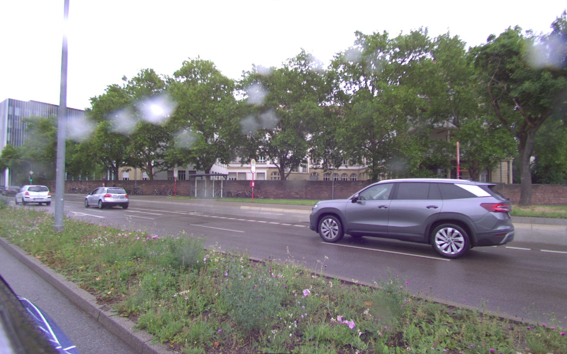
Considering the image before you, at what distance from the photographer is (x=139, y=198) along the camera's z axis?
121ft

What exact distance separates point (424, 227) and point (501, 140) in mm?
28803

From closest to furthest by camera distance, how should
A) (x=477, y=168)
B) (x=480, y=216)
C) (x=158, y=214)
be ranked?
(x=480, y=216)
(x=158, y=214)
(x=477, y=168)

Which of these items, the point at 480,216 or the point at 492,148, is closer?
the point at 480,216

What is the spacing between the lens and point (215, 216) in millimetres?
15703

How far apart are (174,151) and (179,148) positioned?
3.51m

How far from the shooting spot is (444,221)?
6019 millimetres

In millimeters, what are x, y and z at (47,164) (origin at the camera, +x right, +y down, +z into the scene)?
(-45409, -2261, 57637)

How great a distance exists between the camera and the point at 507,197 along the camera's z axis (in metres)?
5.58

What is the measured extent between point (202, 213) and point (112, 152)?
95.1 feet

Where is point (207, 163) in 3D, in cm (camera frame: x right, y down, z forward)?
(-868, -151, 3581)

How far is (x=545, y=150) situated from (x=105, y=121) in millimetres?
50075

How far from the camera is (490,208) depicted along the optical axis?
18.3 ft

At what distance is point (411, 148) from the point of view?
3075cm

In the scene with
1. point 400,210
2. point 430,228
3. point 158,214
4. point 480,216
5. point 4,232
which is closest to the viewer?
point 480,216

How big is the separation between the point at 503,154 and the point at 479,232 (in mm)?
27650

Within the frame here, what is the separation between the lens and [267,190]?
37190 mm

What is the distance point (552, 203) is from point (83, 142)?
47032 millimetres

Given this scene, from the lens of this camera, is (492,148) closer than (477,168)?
Yes

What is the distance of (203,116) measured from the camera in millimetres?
35569

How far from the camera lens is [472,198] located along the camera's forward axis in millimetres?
5900

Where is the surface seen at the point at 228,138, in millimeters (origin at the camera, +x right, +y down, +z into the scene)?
(-5483, -4007, 32052)

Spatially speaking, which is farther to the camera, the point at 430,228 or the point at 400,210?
the point at 400,210
